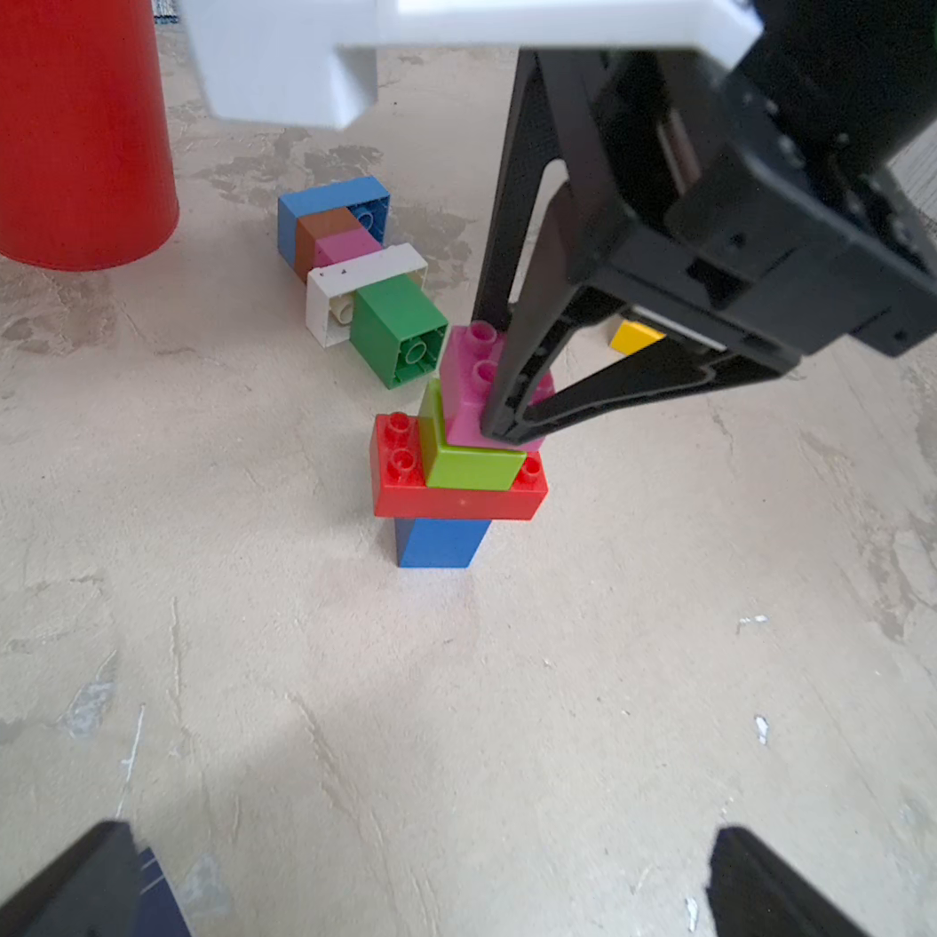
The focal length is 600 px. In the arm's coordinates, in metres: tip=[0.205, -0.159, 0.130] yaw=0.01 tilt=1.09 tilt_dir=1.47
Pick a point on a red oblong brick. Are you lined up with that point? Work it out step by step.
Red oblong brick: pixel (458, 504)
Where the gripper would land if lowered straight down: (364, 911)
Gap right in the image ~ 0.020 m
Gap up in the image ~ 0.114 m
Image right, in the arm's axes = (cos(yaw), sin(yaw)) = (cos(0.01), sin(0.01)) = (1.000, 0.010)
Image up, in the arm's axes = (-sin(yaw), cos(yaw)) = (-0.010, 1.000)
Move = gap right * image right + gap up * image up = 0.020 * (1.000, 0.010) + 0.114 * (-0.010, 1.000) = (0.019, 0.114) m
Goal = tip + move = (0.205, -0.159) + (0.019, 0.114) = (0.224, -0.045) m
Distance to move = sqrt(0.019**2 + 0.114**2) = 0.116 m
Lined up (within 0.02 m)? 0.116 >= 0.02, so no
